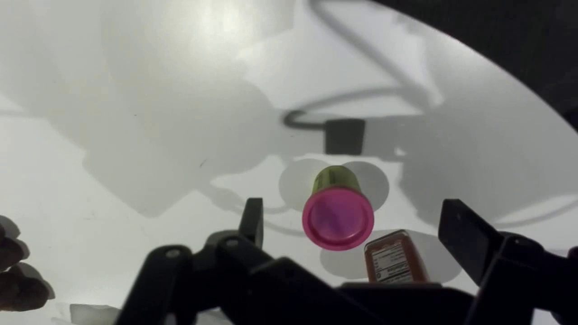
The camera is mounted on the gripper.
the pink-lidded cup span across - 50 mm
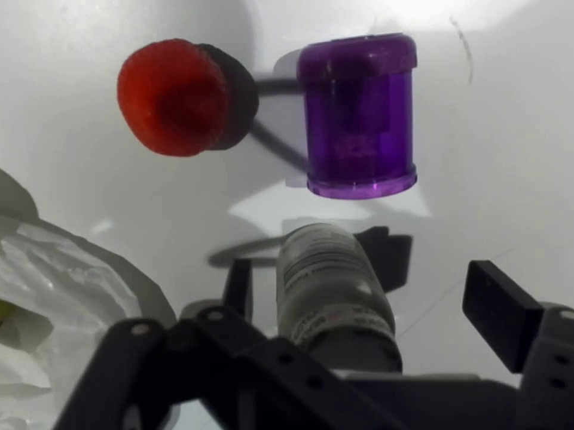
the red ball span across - 41 mm
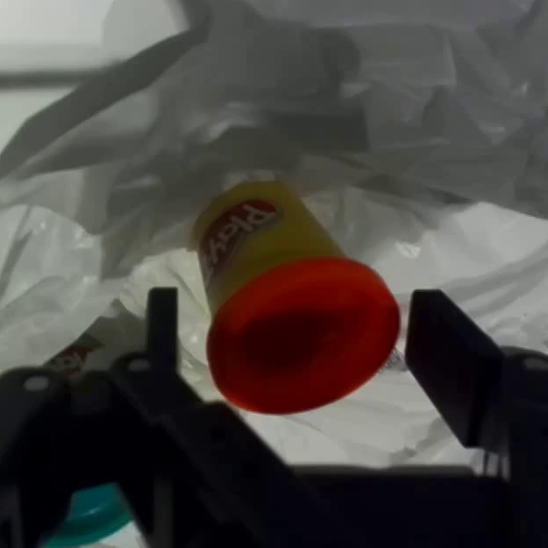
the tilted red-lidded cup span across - 46 mm
